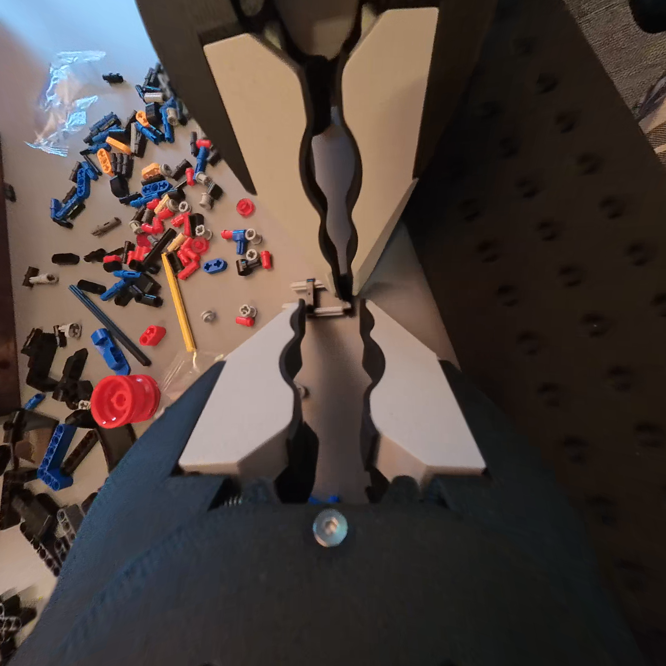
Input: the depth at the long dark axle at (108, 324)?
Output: 0.193 m
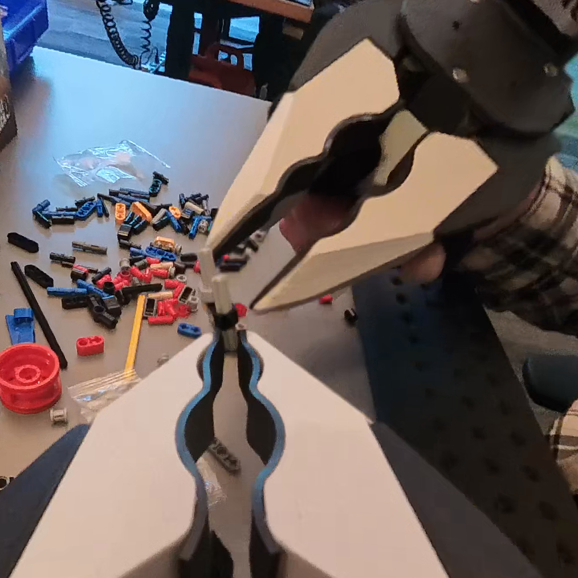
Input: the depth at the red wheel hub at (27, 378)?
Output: 0.213 m
